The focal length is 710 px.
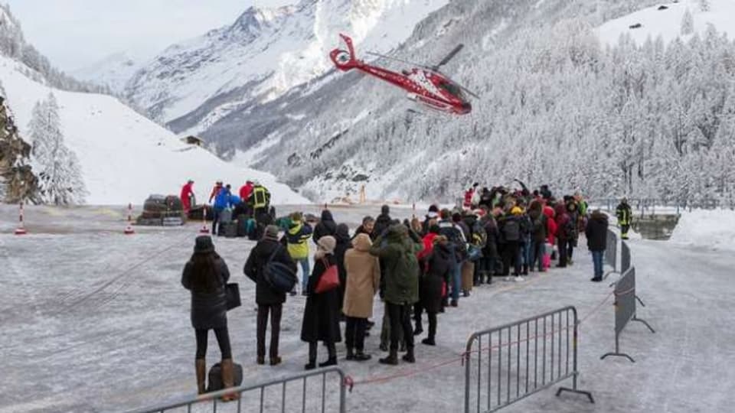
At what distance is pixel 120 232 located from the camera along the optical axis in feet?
79.7

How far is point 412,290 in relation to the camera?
9.62 meters

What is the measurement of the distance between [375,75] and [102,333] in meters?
45.0

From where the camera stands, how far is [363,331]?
32.5 ft

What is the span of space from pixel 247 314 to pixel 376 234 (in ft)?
9.28

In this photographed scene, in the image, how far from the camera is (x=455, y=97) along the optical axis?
166 ft

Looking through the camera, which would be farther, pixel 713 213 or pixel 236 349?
pixel 713 213

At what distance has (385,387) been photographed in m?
8.87

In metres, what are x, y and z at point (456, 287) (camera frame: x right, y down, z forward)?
(1.78, 1.61, 14.20)

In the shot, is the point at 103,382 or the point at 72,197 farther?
the point at 72,197

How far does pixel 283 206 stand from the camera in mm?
41250

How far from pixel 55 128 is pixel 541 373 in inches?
2991

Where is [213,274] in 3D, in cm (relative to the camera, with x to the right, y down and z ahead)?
(-170, 76, 788)

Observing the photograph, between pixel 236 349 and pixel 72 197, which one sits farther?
pixel 72 197

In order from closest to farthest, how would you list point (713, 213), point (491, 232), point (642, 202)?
point (491, 232) < point (713, 213) < point (642, 202)

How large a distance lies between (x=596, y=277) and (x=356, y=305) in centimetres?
962

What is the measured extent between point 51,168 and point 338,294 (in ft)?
232

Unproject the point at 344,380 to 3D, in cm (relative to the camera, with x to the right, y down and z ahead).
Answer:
(-21, 160, 655)

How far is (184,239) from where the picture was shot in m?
22.9

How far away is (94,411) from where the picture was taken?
25.6 feet

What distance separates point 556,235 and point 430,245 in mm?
8823

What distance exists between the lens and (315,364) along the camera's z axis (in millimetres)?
9391

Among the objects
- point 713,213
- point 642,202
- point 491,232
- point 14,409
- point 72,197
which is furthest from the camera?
point 72,197
